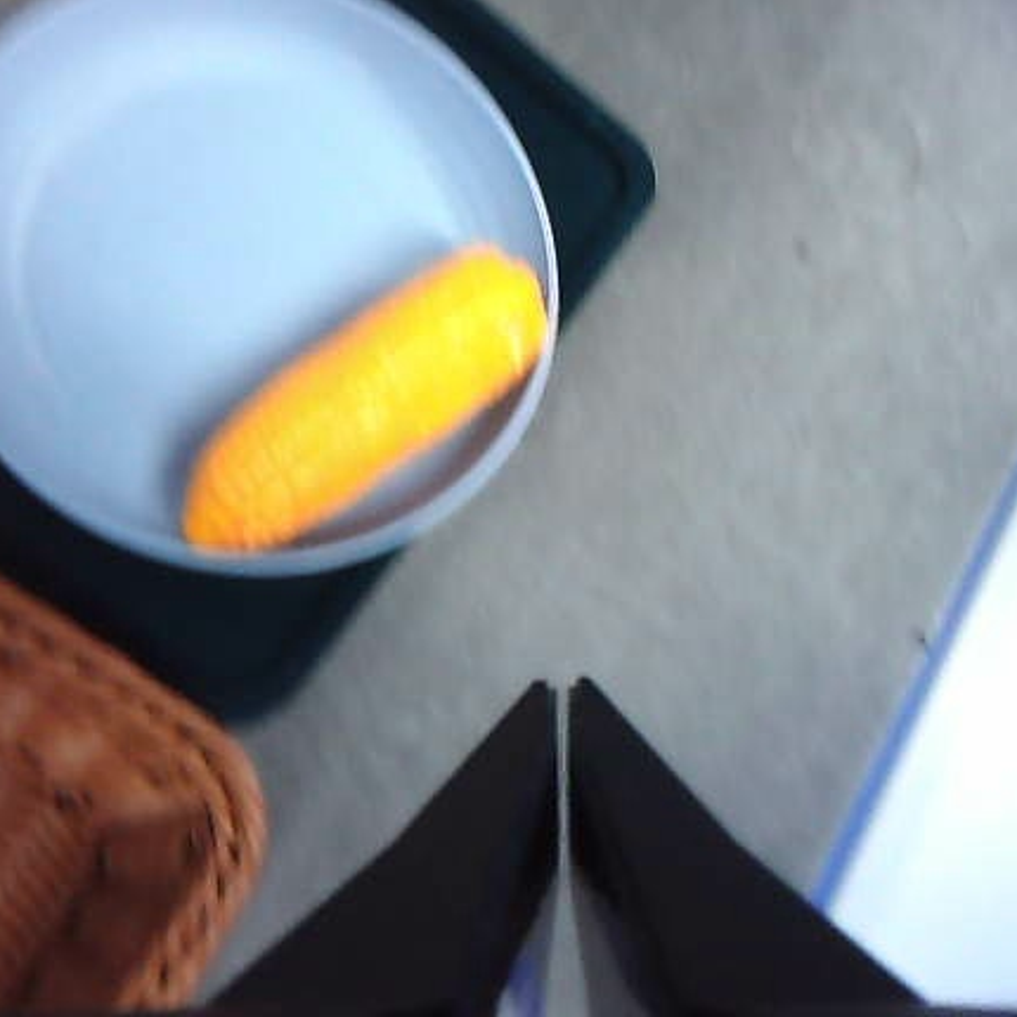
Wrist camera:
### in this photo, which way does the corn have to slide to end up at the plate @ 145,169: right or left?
Left.

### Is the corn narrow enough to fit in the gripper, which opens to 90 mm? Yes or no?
Yes.

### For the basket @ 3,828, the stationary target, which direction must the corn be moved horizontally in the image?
Left.

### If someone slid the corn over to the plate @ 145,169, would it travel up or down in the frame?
Up.

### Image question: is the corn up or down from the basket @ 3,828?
Up.

